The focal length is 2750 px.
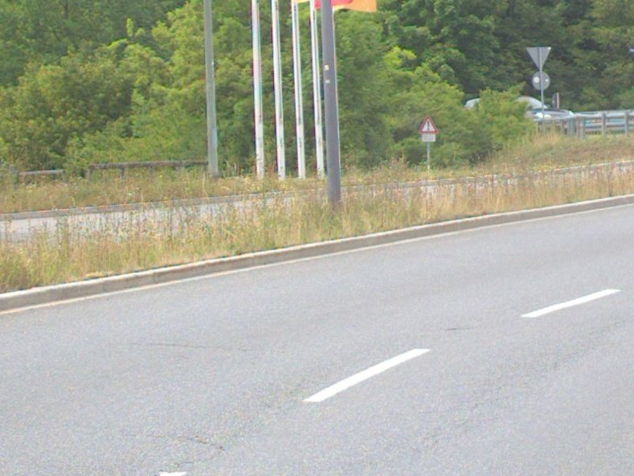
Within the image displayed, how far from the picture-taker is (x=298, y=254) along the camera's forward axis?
2610cm

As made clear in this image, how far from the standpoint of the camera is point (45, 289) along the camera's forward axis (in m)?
21.6

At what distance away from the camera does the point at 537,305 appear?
21573 millimetres

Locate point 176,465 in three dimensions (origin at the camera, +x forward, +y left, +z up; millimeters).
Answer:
(12265, 622, -999)

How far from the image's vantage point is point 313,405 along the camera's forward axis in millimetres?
14882

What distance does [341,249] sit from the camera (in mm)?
27262

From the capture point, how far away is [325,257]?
26.8m

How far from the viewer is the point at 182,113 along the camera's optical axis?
74983mm

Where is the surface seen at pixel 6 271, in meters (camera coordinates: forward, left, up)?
(21.78, 2.44, -0.26)

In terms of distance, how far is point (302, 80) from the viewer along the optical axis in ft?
185

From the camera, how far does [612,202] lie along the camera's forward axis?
113ft
